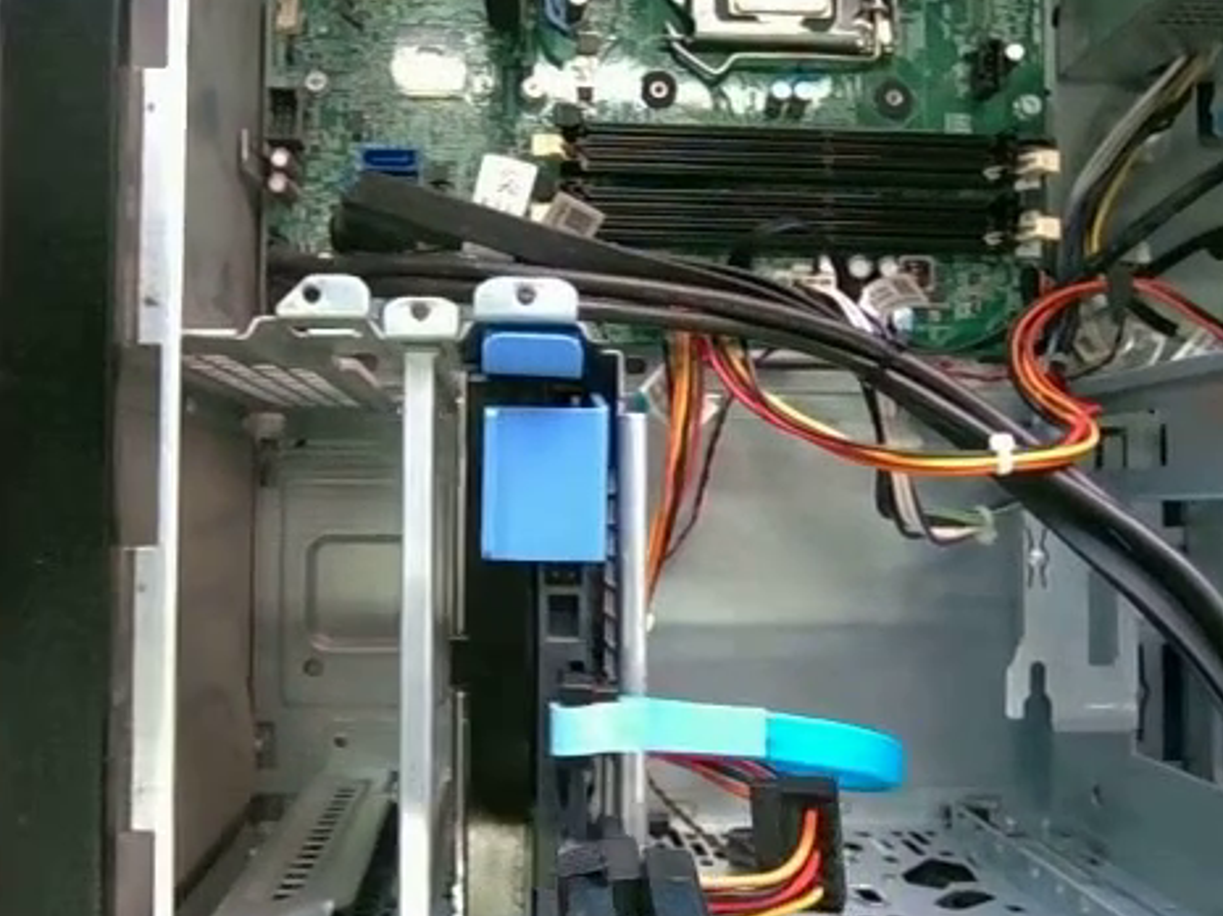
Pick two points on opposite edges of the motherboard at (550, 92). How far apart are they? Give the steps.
Actual span ≈ 24.2 cm
Edge pixels: (266, 92), (1045, 92)
Span in the image = 1045 − 266 = 779 px
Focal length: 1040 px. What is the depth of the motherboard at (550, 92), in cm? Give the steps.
Distance = focal length × actual span ÷ span in the image = 1040 × 24.2 ÷ 779 = 32.3 cm
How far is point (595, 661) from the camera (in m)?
0.183
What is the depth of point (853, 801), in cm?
33.2
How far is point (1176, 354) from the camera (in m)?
0.286
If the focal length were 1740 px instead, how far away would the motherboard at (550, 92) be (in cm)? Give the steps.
Distance = focal length × actual span ÷ span in the image = 1740 × 24.2 ÷ 779 = 54.1 cm
